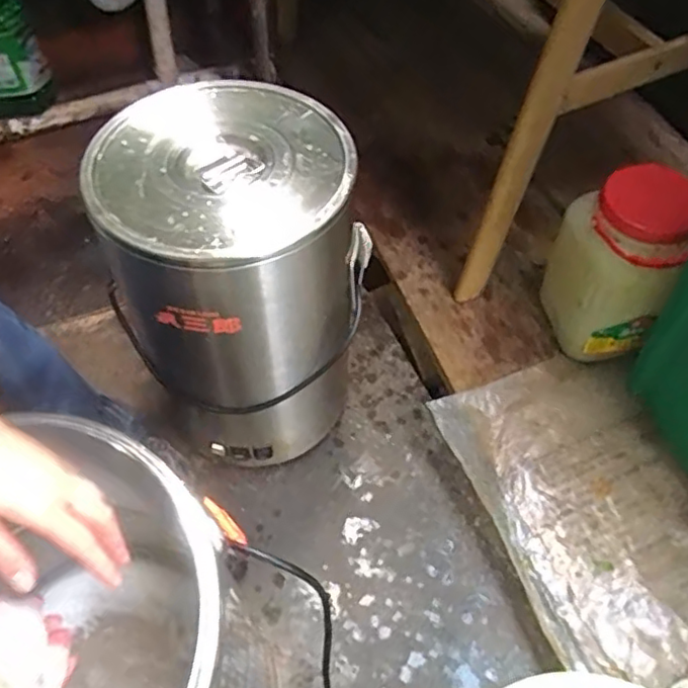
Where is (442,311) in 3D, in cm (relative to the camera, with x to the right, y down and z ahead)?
(19.0, -6.3, 123.5)

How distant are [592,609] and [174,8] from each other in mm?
1653

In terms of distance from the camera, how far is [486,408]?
108.6 centimetres

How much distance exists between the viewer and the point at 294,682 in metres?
0.941

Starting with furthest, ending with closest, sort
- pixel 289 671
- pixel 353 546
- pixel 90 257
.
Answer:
pixel 90 257, pixel 353 546, pixel 289 671

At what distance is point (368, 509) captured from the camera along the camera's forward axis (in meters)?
1.093

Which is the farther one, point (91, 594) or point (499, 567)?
point (499, 567)

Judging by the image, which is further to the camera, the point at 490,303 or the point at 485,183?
the point at 485,183

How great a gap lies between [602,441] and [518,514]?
19.4 cm

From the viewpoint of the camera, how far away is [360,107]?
1.611 meters

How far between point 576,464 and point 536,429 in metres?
0.083

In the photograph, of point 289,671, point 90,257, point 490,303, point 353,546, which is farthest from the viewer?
point 90,257

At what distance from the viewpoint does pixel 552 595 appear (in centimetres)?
93.4

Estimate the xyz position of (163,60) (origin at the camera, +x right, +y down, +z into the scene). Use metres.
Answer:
(-0.457, -0.718, 1.624)

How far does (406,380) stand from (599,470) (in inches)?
15.12

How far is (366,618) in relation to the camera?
0.989 metres

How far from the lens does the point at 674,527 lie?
0.977 m

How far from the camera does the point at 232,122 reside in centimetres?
81.6

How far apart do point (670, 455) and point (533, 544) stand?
0.264 metres

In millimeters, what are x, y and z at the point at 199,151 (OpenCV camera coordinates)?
(-172, -230, 765)

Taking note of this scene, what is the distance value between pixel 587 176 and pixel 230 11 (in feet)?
3.078

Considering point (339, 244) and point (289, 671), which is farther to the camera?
point (289, 671)

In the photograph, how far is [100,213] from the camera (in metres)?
0.716
